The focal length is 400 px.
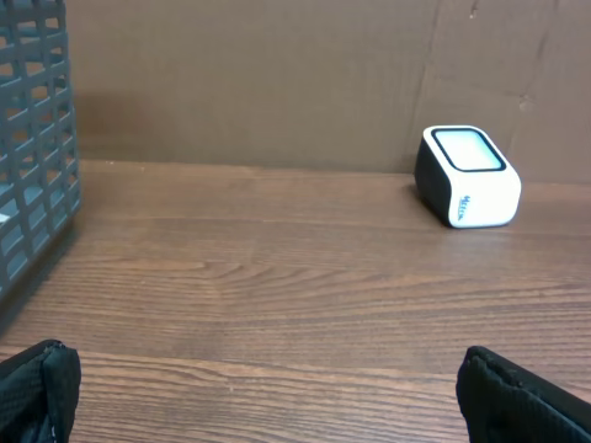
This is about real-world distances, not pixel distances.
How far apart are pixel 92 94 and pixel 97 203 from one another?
0.205 meters

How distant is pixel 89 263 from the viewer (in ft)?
1.260

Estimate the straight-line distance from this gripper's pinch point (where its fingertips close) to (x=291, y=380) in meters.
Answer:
0.209

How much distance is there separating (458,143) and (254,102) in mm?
285

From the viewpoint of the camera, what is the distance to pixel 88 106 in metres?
0.597

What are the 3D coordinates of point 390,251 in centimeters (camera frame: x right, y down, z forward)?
(10.2, 3.3, 44.2)

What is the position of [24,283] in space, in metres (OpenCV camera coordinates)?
(-0.239, 0.055, 0.332)

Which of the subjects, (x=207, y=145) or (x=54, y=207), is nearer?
(x=54, y=207)

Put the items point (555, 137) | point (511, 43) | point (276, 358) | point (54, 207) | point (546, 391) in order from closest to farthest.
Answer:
point (546, 391)
point (276, 358)
point (54, 207)
point (511, 43)
point (555, 137)

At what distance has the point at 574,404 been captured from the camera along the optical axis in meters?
0.070

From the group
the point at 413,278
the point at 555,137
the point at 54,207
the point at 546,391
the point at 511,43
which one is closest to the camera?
the point at 546,391

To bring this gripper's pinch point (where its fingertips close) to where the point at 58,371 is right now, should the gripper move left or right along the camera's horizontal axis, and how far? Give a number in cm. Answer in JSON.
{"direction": "left", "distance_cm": 4.5}

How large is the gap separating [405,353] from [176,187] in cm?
36.8

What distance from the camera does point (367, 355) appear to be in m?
0.314

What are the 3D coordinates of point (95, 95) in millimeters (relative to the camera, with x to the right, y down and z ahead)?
(-306, -193, 588)

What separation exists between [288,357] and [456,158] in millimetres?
326

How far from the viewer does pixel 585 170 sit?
63.2 cm

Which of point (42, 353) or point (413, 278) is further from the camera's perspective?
point (413, 278)

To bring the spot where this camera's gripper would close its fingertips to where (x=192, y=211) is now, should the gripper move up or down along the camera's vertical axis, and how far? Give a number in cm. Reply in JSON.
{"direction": "up", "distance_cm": 4.7}

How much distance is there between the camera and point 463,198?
473 mm

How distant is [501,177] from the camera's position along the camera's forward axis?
47.9cm

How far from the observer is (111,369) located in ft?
0.922

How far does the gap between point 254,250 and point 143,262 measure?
114mm

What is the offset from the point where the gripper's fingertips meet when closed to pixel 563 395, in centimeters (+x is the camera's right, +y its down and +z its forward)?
(5.5, -0.4, -2.2)

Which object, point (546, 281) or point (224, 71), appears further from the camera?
point (224, 71)

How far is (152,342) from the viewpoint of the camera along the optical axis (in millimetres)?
306

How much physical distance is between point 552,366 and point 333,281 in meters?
0.184
